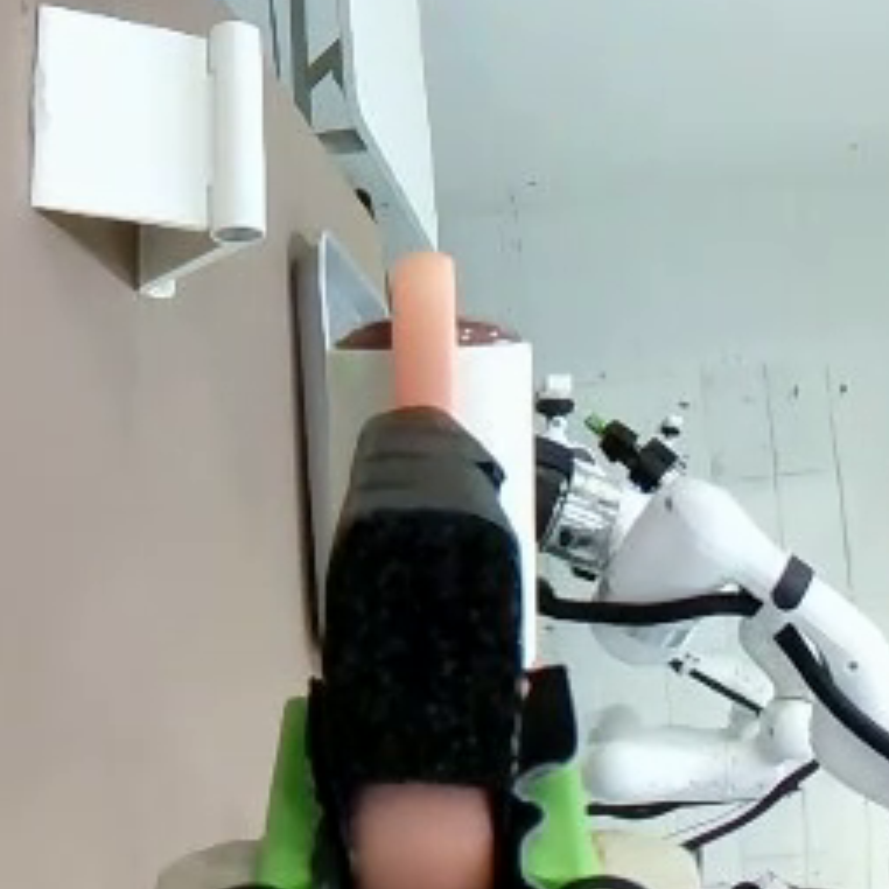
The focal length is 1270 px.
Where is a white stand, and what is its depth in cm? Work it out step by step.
Location: (141, 110)
Endpoints: (33, 152), (264, 152)
Span in pixels = 264 - 33 = 231 px
Real span ≈ 10.9 cm
Distance from the camera = focal length × real span / span in pixels = 1270 × 10.9 / 231 = 59.9 cm
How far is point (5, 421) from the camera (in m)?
0.508
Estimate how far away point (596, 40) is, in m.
3.537
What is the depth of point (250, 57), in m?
0.607
